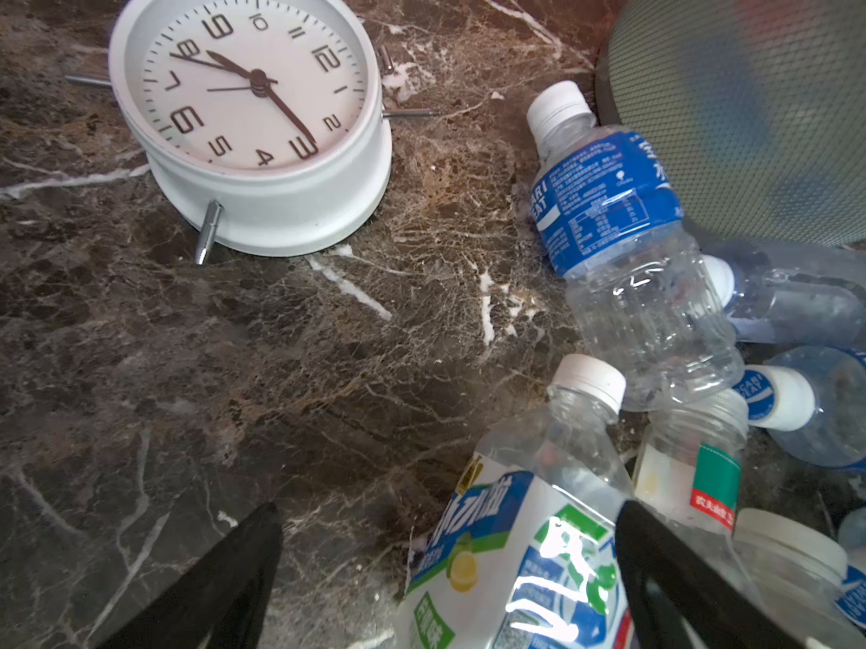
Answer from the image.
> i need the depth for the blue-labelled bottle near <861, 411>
approximately 0.175 m
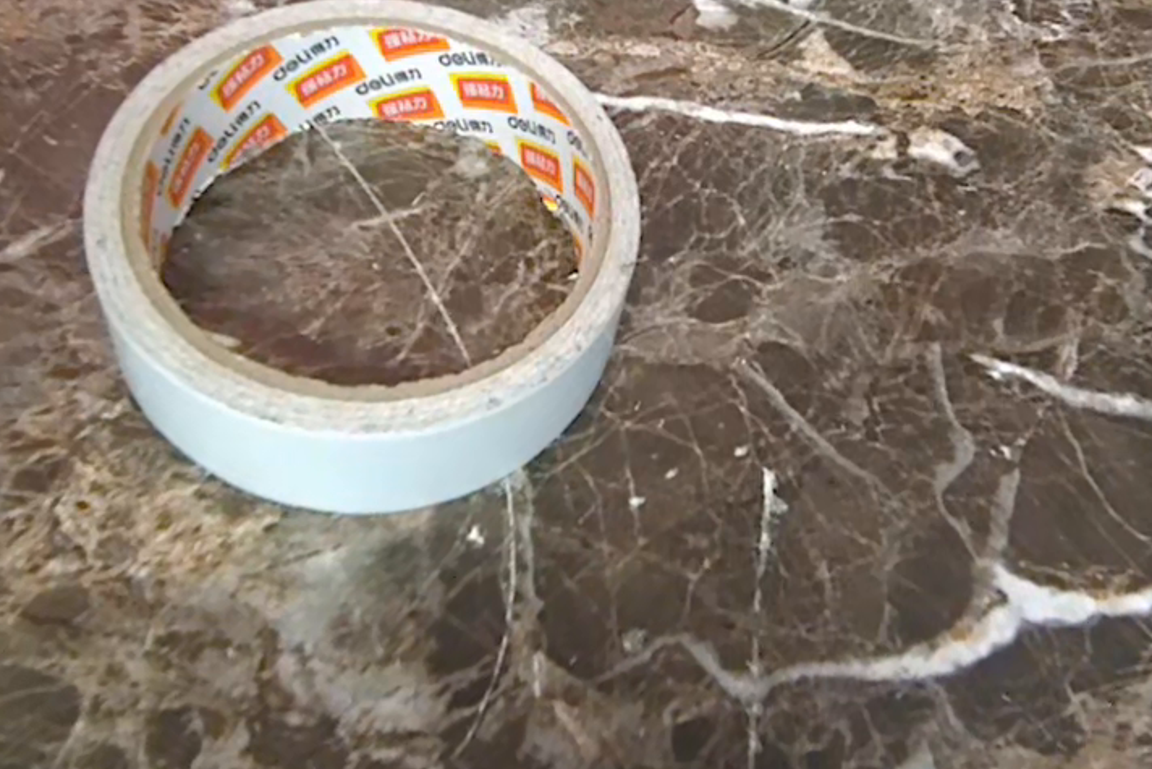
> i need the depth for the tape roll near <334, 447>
approximately 0.161 m
